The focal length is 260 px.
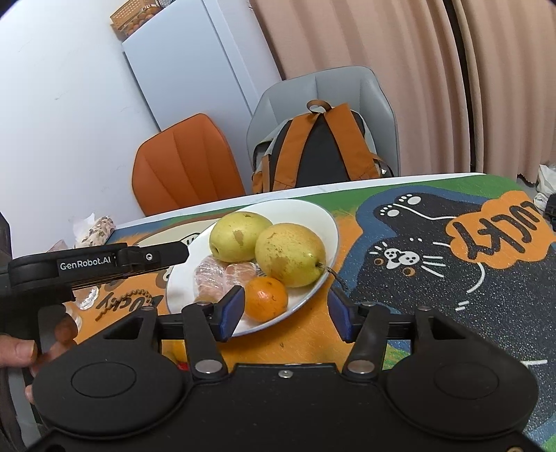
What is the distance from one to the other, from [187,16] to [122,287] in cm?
103.5

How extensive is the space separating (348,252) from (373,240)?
0.033 m

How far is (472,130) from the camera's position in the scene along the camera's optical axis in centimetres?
111.2

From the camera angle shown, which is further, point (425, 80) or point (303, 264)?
point (425, 80)

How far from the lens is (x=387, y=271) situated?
24.6 centimetres

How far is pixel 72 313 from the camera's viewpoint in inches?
13.18

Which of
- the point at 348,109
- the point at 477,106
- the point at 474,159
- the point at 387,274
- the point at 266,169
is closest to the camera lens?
the point at 387,274

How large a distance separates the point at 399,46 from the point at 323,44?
1.300ft

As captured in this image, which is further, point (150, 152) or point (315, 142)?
point (150, 152)

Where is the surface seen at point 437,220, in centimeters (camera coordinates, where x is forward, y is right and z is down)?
(27.5, 18.4, -1.1)

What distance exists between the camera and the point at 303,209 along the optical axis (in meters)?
0.321

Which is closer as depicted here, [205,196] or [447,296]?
[447,296]

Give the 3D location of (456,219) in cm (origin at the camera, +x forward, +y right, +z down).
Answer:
(26.3, 20.5, -1.1)

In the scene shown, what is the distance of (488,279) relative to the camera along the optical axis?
0.616 feet

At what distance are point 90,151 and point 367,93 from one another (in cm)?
102.9

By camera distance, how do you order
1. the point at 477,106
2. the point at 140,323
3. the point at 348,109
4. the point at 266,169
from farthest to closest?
the point at 477,106
the point at 266,169
the point at 348,109
the point at 140,323

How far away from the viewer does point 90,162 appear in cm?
80.2

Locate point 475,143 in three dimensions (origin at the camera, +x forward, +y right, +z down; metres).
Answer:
(1.137, 1.092, -0.495)

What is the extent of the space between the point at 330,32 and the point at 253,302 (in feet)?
4.540

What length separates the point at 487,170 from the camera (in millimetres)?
1202

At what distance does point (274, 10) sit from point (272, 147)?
96.5cm

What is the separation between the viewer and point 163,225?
0.538 meters

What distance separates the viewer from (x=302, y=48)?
1139 millimetres
